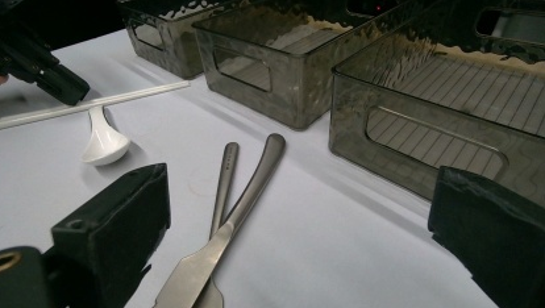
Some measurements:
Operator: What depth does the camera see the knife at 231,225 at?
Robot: Somewhere near 19.8 cm.
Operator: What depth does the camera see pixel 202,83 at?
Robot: Somewhere near 36.1 cm.
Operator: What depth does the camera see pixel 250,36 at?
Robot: Somewhere near 38.9 cm.
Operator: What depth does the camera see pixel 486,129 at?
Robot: Somewhere near 15.3 cm.
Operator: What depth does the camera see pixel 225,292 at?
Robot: Somewhere near 16.8 cm.
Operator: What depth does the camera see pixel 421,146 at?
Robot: Somewhere near 24.6 cm.
